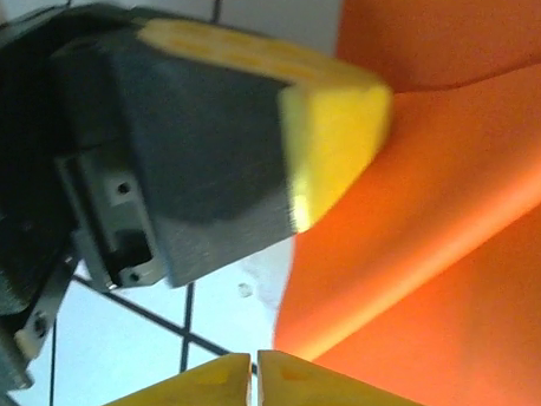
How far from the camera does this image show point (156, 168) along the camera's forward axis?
0.10 meters

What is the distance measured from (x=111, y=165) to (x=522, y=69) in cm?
9.7

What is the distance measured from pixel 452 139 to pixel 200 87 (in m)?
0.07

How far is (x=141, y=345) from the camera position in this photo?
0.659 ft

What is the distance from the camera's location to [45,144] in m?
0.09

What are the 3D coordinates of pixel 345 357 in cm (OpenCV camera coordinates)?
(2.2, 4.7, 14.2)

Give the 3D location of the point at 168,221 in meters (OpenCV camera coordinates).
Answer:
(-0.023, 0.004, 0.104)

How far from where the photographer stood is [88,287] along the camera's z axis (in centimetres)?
22.3

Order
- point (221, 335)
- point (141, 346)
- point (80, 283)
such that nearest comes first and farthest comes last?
point (221, 335) < point (141, 346) < point (80, 283)

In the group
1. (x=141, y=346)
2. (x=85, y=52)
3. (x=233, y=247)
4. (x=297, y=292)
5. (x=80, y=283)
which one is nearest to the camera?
(x=85, y=52)

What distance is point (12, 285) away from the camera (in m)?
0.08

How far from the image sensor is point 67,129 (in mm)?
102

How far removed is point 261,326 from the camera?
161 millimetres

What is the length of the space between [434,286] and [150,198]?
77 mm

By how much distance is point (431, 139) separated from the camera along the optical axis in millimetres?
122

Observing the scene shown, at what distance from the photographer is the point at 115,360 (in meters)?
0.21

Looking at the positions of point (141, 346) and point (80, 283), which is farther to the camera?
point (80, 283)

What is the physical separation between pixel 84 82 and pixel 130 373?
6.12 inches

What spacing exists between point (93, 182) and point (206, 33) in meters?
0.05

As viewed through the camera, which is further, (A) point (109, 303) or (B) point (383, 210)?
(A) point (109, 303)

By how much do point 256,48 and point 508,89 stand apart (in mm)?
60

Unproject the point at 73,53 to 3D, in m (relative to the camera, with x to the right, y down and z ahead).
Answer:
(-0.039, -0.029, 0.089)

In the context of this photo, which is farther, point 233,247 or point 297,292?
point 297,292
